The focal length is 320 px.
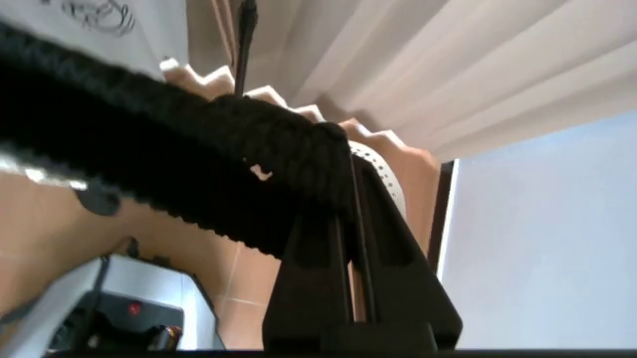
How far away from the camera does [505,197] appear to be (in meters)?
1.175

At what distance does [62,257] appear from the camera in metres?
1.101

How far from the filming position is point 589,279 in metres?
0.837

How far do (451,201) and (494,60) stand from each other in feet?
2.525

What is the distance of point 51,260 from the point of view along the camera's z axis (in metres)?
1.092

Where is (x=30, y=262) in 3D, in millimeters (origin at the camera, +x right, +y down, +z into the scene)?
(-959, 281, 1076)

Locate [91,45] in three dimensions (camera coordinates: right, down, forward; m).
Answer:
(-0.481, -0.283, 0.686)

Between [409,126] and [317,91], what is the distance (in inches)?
16.32

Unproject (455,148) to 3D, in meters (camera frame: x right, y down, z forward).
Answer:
(0.596, -0.128, 1.409)

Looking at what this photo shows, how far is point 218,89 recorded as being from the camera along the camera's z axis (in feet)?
4.409

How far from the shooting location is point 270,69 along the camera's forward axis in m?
1.207

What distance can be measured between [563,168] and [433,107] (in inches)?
17.24

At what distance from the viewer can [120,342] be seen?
917mm

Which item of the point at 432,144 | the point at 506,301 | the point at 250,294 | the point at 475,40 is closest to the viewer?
the point at 475,40

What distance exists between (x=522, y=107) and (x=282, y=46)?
0.777 m

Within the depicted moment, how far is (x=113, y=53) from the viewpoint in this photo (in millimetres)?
708

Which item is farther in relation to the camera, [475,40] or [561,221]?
[561,221]

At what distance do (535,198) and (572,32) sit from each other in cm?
55.8

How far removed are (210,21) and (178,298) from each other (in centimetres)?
84.4

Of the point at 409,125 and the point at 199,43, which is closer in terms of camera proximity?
the point at 199,43

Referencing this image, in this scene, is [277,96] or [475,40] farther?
[277,96]

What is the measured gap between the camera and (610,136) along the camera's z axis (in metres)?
0.887

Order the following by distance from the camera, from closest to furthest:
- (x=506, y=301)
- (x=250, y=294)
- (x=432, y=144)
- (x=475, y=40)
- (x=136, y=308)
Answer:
(x=475, y=40) < (x=136, y=308) < (x=506, y=301) < (x=250, y=294) < (x=432, y=144)
